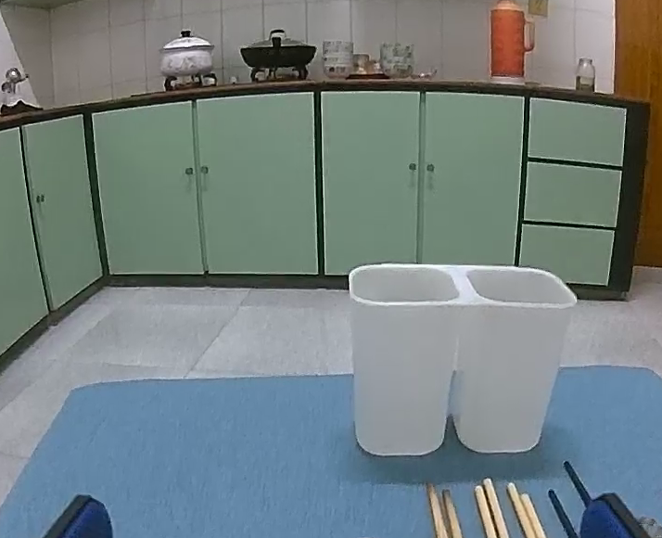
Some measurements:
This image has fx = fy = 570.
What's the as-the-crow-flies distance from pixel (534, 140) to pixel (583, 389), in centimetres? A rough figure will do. 161 centimetres
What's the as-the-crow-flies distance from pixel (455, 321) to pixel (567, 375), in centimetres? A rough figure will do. 22 centimetres
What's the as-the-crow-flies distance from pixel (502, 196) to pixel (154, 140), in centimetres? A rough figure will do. 132 centimetres
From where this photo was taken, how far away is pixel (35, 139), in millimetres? 1788 millimetres
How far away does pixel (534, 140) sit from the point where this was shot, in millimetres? 1896 millimetres
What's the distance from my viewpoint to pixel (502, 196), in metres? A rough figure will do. 1.98 metres
